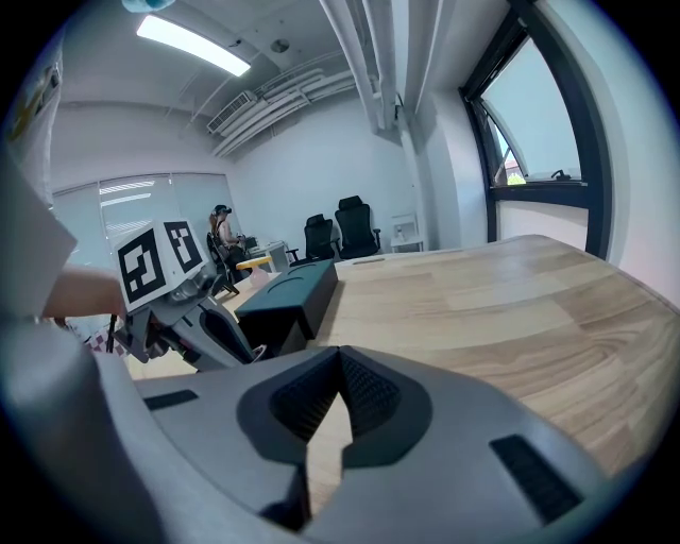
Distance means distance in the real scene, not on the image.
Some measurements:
the spot at (x=419, y=147) → the spot at (x=471, y=251) length:
6.8 feet
the spot at (x=396, y=139) depth estimate:
6.1 feet
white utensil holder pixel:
Not visible
box in view:
Yes
